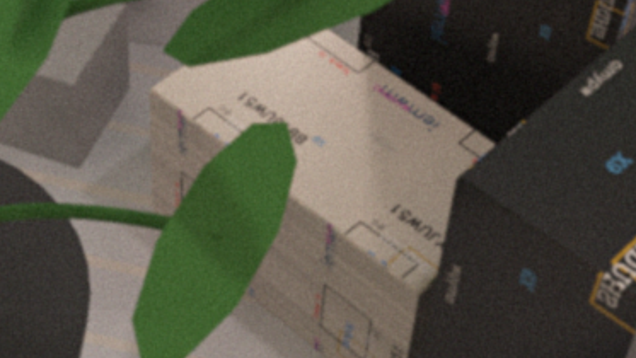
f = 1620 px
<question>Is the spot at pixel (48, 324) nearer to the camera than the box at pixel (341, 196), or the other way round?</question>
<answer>The spot at pixel (48, 324).</answer>
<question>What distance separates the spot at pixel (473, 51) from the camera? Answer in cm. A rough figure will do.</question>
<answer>58cm.</answer>
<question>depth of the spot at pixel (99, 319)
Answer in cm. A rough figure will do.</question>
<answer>60cm.</answer>
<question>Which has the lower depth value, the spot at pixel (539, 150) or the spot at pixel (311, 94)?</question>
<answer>The spot at pixel (539, 150).</answer>
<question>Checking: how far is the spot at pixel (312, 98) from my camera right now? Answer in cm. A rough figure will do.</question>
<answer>58cm.</answer>
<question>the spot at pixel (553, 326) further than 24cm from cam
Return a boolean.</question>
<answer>True</answer>
